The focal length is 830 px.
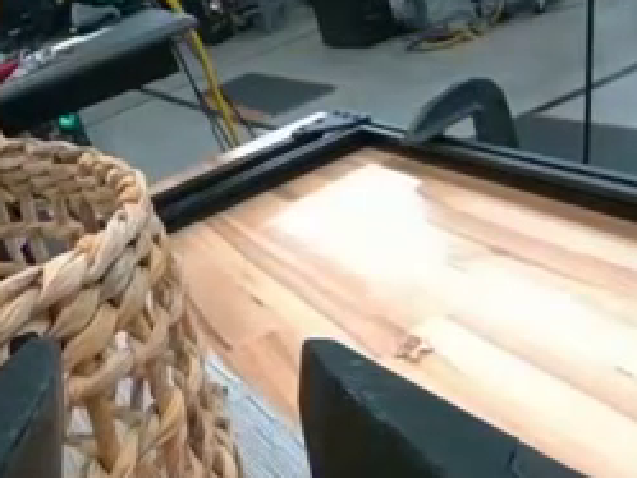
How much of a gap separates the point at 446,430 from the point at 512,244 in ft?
1.595

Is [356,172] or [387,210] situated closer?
[387,210]

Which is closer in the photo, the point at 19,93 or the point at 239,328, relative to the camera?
the point at 239,328

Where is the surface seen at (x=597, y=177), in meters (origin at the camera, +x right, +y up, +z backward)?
(0.173, 0.040, -0.586)

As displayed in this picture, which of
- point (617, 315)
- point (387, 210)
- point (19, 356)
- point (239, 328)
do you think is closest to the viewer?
point (19, 356)

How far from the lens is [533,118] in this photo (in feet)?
11.146

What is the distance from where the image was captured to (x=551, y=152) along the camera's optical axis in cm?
303.2

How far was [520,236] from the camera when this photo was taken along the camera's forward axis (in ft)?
1.860

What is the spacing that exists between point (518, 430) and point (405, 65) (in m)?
4.348

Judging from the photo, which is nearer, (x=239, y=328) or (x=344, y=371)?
(x=344, y=371)

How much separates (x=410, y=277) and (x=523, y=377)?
13.9cm

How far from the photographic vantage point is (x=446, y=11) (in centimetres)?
511.4

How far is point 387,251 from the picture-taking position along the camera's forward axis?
0.597m

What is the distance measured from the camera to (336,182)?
2.480ft

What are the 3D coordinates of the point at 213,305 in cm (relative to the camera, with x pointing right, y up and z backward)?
(-7.4, -4.7, -58.3)

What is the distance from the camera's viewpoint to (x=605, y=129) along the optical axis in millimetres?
3114

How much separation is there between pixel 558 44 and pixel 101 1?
3.090m

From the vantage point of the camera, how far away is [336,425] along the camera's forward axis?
0.097 meters

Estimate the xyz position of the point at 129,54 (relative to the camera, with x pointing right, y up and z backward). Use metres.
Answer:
(-0.246, 0.242, -1.060)

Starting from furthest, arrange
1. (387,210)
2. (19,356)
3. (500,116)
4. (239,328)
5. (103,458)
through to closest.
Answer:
(500,116)
(387,210)
(239,328)
(103,458)
(19,356)

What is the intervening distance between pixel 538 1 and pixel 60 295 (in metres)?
5.102

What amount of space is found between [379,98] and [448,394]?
384.1 cm

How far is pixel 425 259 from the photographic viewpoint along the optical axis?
1.864ft
